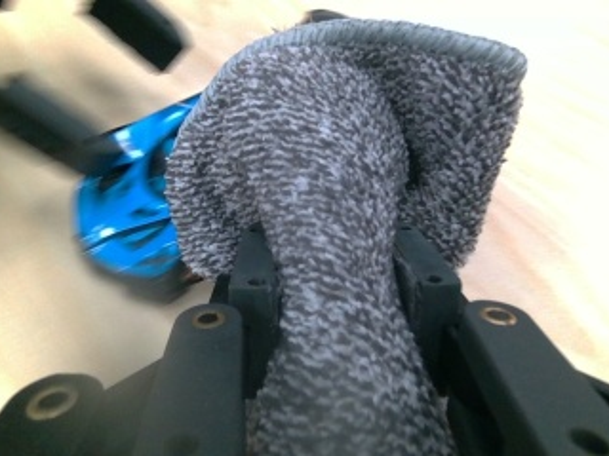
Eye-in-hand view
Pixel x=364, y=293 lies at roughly 7.2 centimetres from the camera.
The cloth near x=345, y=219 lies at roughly 7.8 centimetres from the camera.
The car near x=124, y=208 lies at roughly 14.7 centimetres from the camera.
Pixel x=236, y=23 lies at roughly 23.4 centimetres from the camera.
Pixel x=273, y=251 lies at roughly 8.1 centimetres from the camera.
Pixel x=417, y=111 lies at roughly 8.7 centimetres from the camera.
